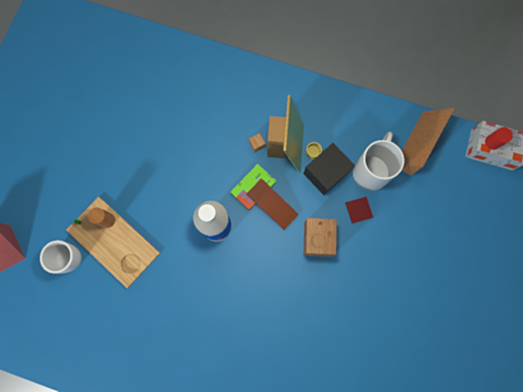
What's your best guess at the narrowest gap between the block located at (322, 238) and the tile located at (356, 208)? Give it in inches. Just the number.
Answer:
1.6
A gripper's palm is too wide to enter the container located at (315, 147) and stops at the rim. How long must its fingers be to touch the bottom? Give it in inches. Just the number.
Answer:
0.7
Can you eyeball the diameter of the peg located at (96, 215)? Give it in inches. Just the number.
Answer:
1.3
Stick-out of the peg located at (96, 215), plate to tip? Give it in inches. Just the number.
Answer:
2.7
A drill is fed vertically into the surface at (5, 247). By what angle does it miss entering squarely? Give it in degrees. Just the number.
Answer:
46
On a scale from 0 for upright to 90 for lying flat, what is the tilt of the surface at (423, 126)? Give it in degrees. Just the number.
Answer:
30
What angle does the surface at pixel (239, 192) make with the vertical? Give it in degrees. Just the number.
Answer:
89
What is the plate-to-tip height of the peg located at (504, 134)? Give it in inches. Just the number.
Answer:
1.9
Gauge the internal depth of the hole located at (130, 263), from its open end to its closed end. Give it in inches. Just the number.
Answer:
0.3
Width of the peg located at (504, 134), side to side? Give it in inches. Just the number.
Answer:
1.3
